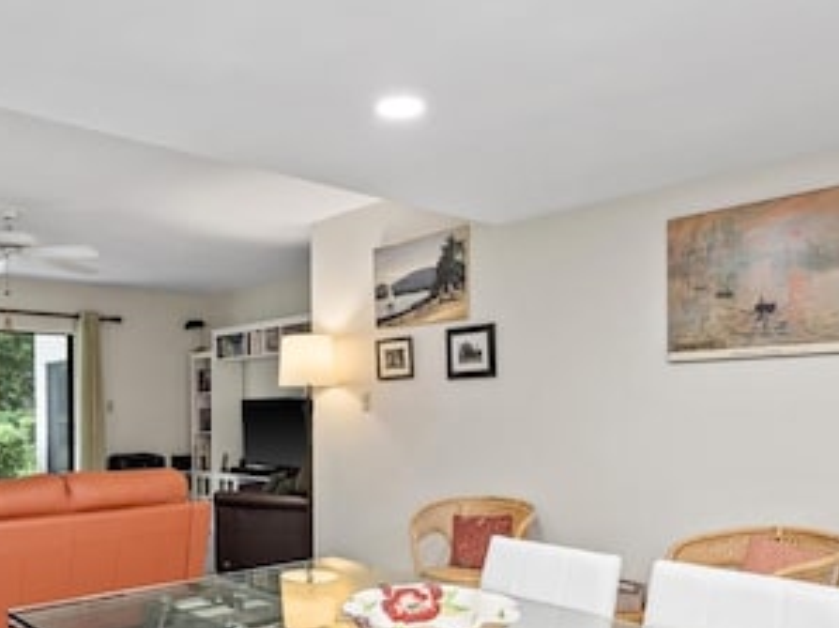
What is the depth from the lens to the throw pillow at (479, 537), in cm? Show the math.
Edge pixels: (450, 534), (513, 534)
Actual size across the line of sight ~ 32.5 cm
Size in pixels = 513 - 450 = 63 px
Focal length ~ 800 px
Depth = focal length * actual size / size in pixels = 800 * 32.5 / 63 = 412.7 cm
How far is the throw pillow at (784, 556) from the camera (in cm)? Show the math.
Edge pixels: (743, 549), (828, 556)
Actual size across the line of sight ~ 33.3 cm
Size in pixels = sqrt((828 - 743)**2 + (556 - 549)**2) = 85 px
Depth = focal length * actual size / size in pixels = 800 * 33.3 / 85 = 313.4 cm
